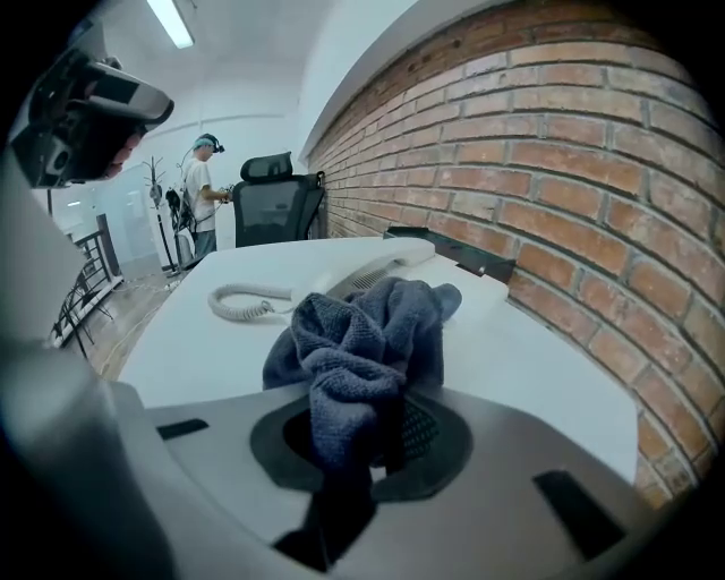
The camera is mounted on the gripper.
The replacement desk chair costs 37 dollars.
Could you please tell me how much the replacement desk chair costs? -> The replacement desk chair costs 37 dollars.
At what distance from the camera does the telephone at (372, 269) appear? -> 18.6 centimetres.
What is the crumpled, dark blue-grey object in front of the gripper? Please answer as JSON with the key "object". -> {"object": "cloth"}
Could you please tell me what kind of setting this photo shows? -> An office-like room
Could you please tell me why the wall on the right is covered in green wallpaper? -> The wall on the right is actually bare reddish-brown brick, not green wallpaper.
